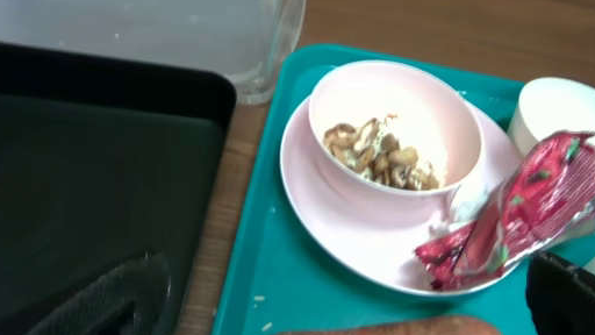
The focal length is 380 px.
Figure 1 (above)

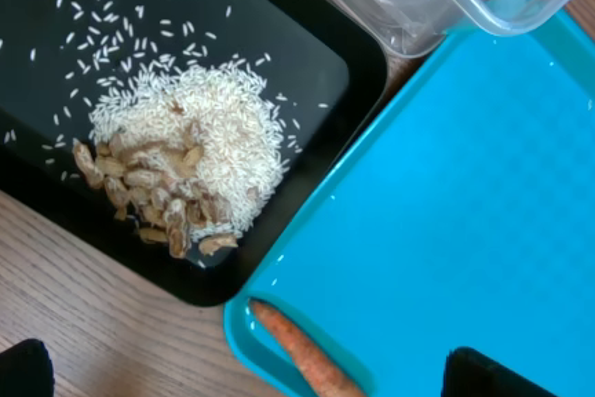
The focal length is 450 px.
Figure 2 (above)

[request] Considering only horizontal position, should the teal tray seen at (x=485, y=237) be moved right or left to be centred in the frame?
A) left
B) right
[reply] A
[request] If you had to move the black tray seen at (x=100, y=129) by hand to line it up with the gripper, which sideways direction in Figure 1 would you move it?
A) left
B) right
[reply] B
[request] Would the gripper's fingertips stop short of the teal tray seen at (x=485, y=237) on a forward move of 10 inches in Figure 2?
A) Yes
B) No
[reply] B
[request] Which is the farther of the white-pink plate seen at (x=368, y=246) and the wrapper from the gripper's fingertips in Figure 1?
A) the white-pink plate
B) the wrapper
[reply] B
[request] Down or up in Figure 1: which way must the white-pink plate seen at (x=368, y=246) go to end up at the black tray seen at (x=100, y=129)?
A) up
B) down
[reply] A
